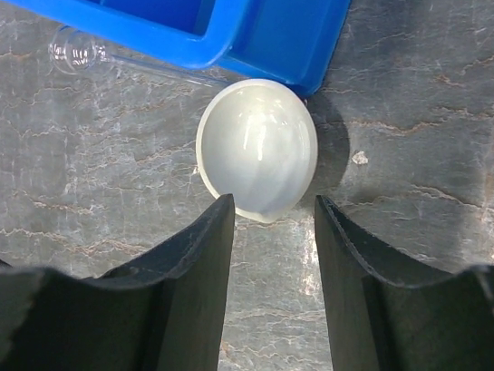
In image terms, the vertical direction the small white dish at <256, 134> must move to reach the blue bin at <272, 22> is up.
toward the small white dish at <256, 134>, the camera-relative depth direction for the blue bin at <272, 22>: farther
